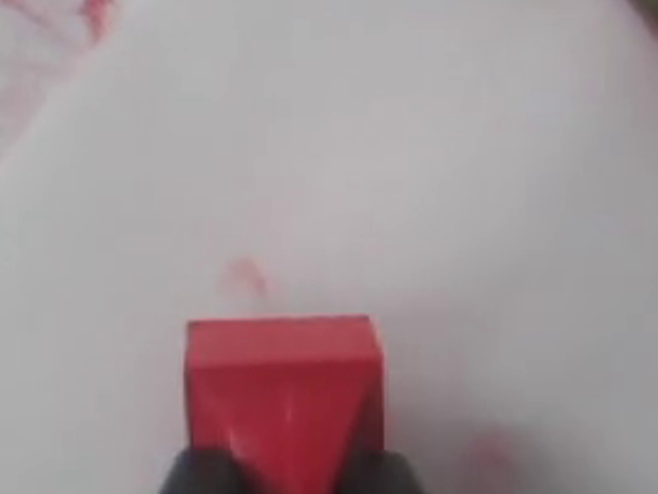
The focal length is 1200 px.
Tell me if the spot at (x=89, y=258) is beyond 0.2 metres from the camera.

no

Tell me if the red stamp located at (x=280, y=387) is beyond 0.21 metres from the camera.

no

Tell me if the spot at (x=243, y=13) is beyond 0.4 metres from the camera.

no

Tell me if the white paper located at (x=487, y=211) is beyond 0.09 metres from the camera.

yes

